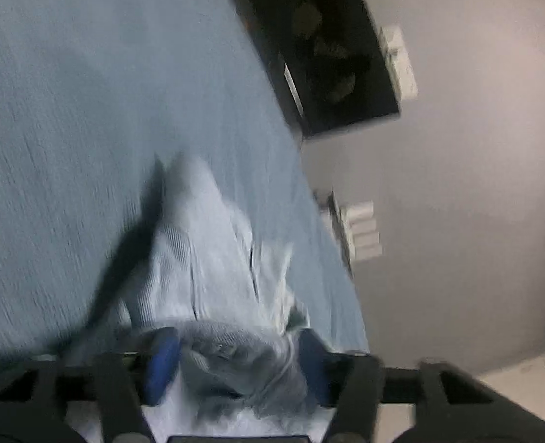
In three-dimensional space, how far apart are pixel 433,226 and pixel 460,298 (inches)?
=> 22.6 in.
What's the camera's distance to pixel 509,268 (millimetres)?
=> 1927 mm.
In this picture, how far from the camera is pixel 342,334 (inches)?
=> 33.4 in.
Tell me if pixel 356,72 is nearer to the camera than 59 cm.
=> No.
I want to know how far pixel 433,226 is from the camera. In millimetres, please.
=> 1848 mm.
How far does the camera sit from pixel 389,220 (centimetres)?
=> 184.9 cm.
